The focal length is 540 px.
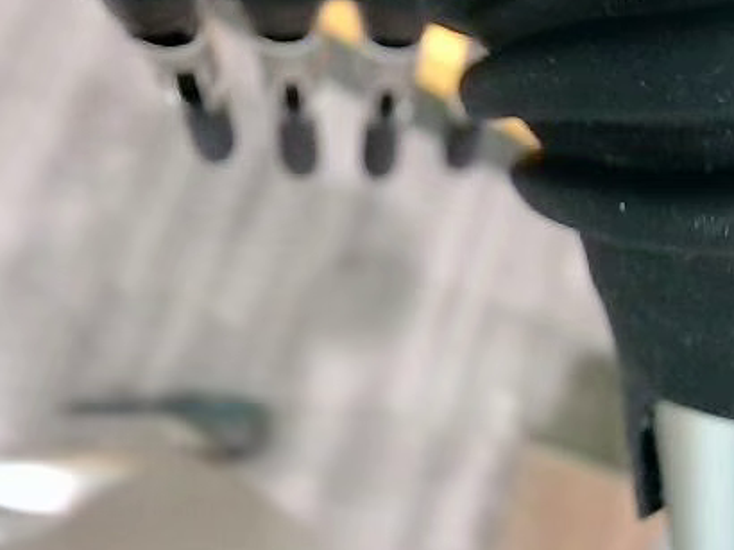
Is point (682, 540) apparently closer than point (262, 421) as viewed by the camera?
Yes

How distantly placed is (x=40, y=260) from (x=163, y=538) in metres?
0.384

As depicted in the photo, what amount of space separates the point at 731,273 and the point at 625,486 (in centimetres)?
47.5

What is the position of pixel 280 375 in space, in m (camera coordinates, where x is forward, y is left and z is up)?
(0.565, 0.091, -0.105)

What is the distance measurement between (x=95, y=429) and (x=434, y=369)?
36.2 centimetres

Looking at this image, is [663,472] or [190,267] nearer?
[663,472]

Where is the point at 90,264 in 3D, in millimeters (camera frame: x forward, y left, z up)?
(506, 268, 11)

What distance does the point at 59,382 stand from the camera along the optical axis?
49.0 cm

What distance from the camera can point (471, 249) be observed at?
2.146ft

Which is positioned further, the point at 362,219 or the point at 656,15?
the point at 362,219

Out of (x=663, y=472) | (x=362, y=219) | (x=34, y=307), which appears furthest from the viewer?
(x=362, y=219)

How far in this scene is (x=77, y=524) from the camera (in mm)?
205

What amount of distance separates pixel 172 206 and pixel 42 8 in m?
0.225

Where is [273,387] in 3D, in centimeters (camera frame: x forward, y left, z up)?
(56.2, 9.8, -11.8)

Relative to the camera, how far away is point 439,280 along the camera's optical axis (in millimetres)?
638

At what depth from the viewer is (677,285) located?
0.250 ft

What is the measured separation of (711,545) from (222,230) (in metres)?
0.507

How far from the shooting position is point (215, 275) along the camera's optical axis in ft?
1.796

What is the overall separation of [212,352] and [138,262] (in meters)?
0.116

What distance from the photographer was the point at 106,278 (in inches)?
20.07

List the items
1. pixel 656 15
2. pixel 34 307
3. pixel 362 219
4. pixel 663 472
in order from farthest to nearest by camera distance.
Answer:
1. pixel 362 219
2. pixel 34 307
3. pixel 663 472
4. pixel 656 15

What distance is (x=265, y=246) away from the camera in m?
0.567

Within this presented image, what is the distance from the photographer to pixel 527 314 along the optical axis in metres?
0.675
